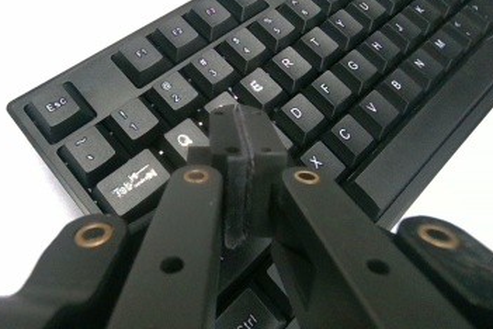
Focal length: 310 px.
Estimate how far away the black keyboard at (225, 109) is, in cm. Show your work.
Actual span ≈ 20.3 cm
Edge pixels: (10, 111), (489, 108)
Span in the image = √((489 − 10)² + (111 − 108)²) = 479 px
Distance from the camera = focal length × actual span ÷ span in the image = 310 × 20.3 ÷ 479 = 13.1 cm
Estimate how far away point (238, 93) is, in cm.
12.3
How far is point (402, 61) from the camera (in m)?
0.14
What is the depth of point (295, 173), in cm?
8.0
